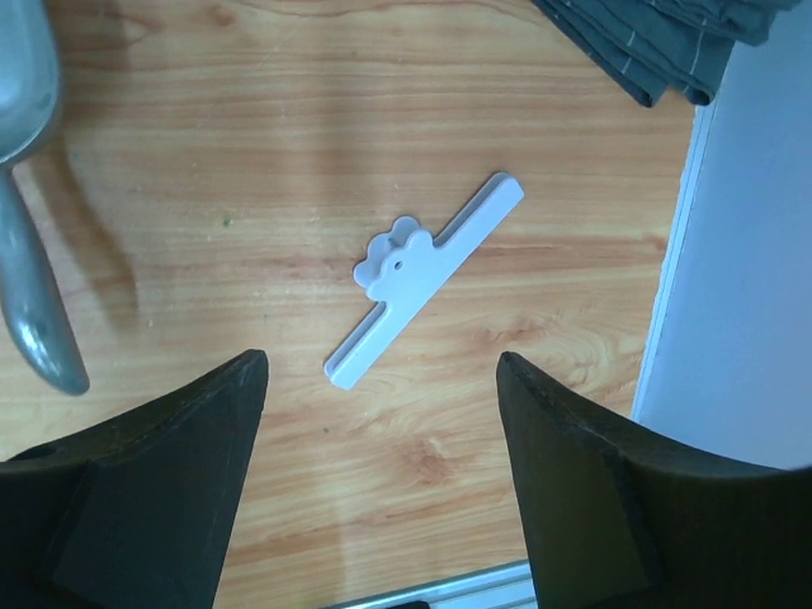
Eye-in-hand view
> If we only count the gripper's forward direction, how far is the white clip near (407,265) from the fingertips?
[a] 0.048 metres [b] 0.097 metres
[b]
